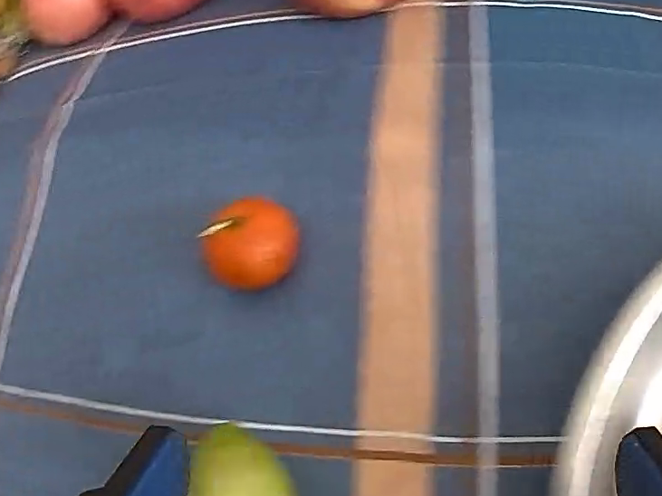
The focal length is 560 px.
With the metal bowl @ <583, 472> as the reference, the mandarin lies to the left in the picture.
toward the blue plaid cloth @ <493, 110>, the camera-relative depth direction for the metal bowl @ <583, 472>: farther
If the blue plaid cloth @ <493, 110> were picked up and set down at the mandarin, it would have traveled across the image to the left.
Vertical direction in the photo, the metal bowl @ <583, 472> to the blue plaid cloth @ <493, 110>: up.
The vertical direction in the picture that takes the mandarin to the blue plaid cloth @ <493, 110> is up.
